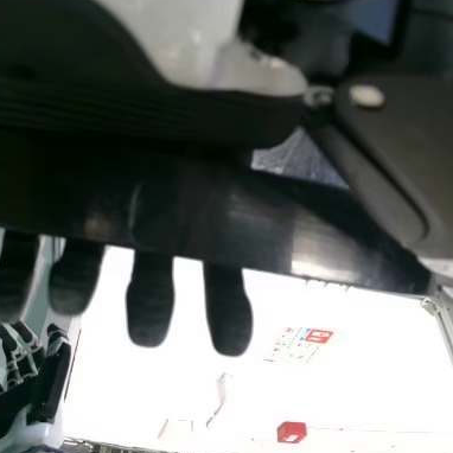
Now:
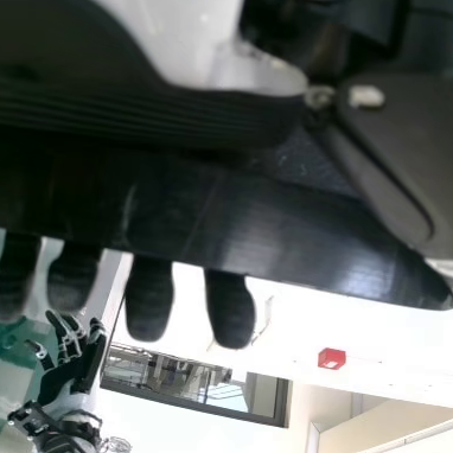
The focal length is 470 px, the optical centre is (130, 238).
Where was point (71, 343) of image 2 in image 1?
[24, 359]
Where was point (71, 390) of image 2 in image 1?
[28, 420]
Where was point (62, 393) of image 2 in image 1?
[16, 424]
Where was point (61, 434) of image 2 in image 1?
out of view
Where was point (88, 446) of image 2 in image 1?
out of view
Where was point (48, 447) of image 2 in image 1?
out of view
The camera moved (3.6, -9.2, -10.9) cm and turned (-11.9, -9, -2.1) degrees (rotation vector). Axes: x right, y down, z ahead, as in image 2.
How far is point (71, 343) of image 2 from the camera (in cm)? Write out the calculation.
Match in image 1: (24, 359)
Lens distortion: too large to triangulate
Depth by eye: about 48.6 cm
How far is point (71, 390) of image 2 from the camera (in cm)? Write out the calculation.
Match in image 1: (28, 420)
Lens distortion: too large to triangulate
Depth by eye: about 46.1 cm
